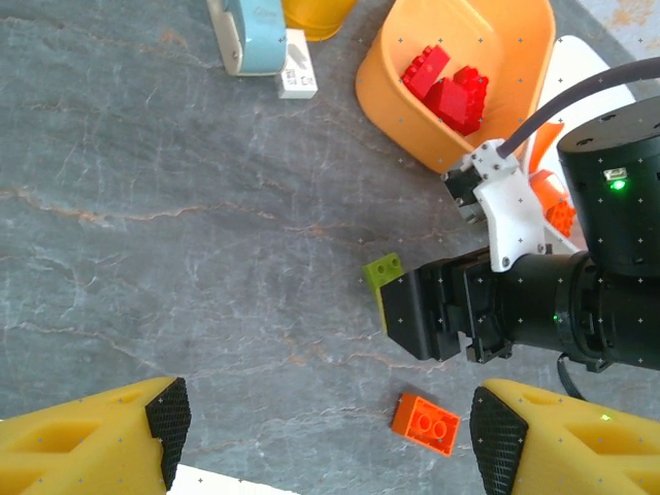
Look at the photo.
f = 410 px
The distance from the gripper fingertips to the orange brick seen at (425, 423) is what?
26.2 centimetres.
